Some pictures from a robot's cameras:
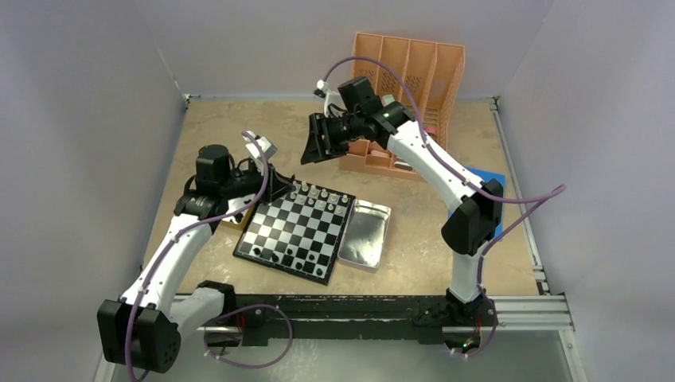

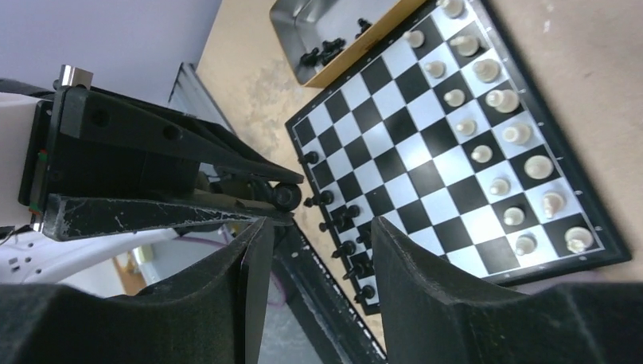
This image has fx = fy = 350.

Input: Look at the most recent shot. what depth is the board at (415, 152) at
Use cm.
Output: The depth of the board at (415, 152) is 36.4 cm.
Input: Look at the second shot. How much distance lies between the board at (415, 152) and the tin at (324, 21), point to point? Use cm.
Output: Going straight from the board at (415, 152) to the tin at (324, 21) covers 21.0 cm.
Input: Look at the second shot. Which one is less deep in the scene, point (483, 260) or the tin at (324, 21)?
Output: Looking at point (483, 260) and the tin at (324, 21), the camera sits closer to point (483, 260).
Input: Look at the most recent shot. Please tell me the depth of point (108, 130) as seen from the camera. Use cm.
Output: Relative to the camera, point (108, 130) sits at a depth of 15.9 cm.
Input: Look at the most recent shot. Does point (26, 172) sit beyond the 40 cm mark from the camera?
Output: No
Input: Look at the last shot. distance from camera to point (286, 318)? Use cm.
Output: The camera is separated from point (286, 318) by 56.2 cm.
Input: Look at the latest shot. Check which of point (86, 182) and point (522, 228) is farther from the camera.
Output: Seen from the camera, of point (86, 182) and point (522, 228) the further one is point (522, 228).
